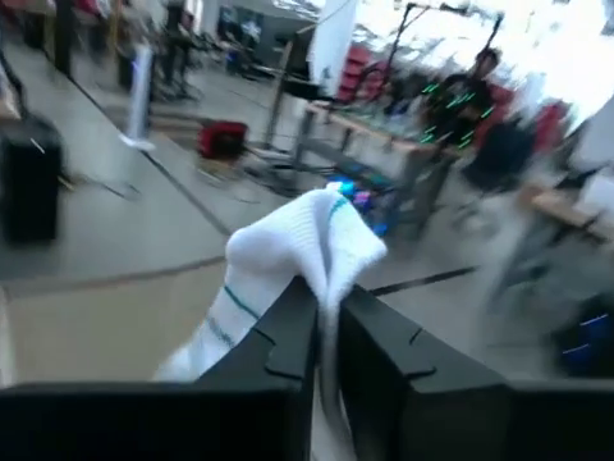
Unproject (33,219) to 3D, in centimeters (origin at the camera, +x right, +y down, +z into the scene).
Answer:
(-128.6, -5.2, 186.3)

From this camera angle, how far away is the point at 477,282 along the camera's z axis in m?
3.060

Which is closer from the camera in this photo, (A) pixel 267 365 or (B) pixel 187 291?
(A) pixel 267 365

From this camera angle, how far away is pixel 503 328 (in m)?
2.583

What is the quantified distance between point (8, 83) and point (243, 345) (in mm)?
1817

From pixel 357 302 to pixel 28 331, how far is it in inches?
12.80

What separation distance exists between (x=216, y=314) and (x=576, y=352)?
2574 mm

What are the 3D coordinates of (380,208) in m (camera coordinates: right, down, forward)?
(0.515, -0.159, 2.973)

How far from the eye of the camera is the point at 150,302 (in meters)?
0.370

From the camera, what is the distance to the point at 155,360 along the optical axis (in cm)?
40.1

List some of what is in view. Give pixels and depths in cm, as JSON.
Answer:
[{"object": "white sock", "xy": [288, 261], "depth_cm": 10.4}]

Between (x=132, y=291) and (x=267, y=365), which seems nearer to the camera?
(x=267, y=365)

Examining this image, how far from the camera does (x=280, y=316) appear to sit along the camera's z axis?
7.9 centimetres

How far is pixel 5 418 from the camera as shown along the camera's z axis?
32 mm

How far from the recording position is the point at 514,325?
2636 mm

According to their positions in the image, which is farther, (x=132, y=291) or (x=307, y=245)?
(x=132, y=291)

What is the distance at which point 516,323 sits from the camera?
2673 mm
